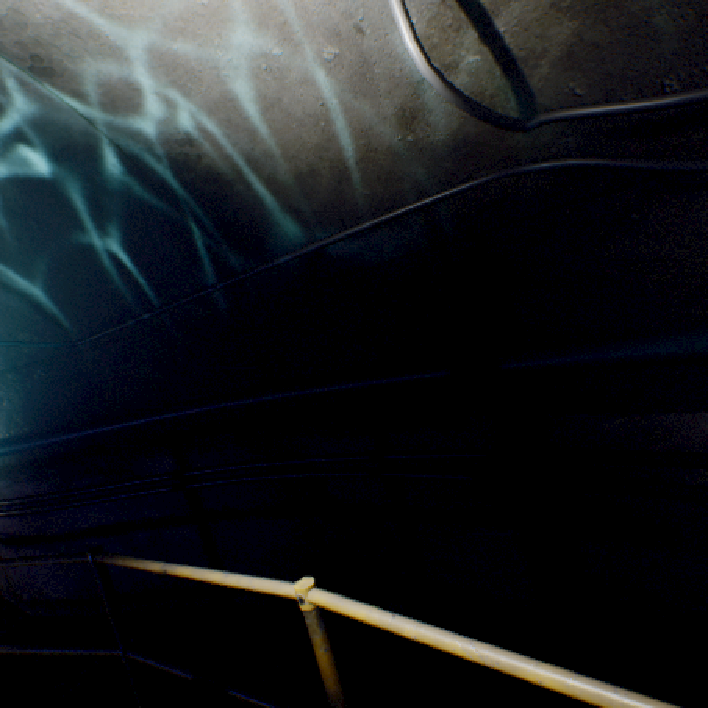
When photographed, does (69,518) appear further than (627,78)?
Yes

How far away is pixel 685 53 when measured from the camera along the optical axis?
1541 millimetres

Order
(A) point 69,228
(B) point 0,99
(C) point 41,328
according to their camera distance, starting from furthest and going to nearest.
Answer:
(C) point 41,328
(A) point 69,228
(B) point 0,99

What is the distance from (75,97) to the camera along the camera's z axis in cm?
253

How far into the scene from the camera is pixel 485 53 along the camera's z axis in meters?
1.82

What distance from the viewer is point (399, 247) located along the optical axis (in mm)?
2535

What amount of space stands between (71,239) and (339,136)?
2037 millimetres

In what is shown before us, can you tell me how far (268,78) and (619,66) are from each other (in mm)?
1399

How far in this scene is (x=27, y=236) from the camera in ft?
10.8

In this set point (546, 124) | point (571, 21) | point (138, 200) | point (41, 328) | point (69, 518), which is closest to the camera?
point (571, 21)

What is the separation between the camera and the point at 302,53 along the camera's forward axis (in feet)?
6.85

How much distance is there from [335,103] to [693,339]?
5.65 ft

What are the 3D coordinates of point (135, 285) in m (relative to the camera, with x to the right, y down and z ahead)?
(-1.49, -0.47, 3.42)

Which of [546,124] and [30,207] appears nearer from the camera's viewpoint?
[546,124]

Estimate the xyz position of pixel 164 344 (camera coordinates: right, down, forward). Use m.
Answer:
(-1.35, -0.07, 3.59)

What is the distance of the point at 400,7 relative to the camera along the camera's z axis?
5.06 ft

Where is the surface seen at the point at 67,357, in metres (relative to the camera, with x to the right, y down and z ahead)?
(-2.20, 0.02, 3.87)

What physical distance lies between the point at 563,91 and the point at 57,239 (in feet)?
10.1

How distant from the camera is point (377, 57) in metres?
2.00

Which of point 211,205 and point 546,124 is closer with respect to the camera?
point 546,124

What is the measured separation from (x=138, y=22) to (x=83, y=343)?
2.33m

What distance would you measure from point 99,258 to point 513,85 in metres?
2.75

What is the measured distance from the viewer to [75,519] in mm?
4234
